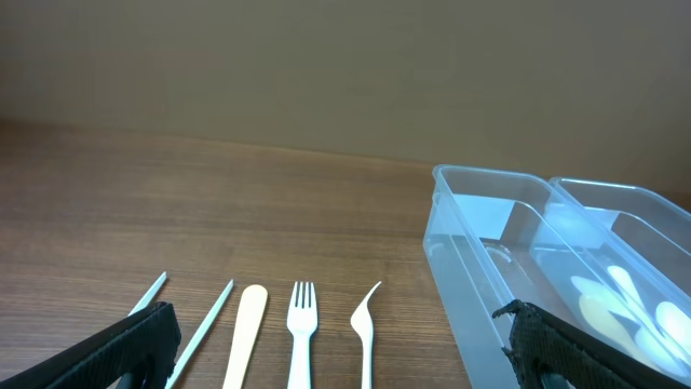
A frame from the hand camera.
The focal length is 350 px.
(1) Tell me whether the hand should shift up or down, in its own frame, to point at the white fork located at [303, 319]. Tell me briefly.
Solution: Go down.
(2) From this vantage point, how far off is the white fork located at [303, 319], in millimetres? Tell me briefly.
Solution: Estimated at 301 millimetres.
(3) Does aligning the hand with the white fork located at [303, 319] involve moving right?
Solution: no
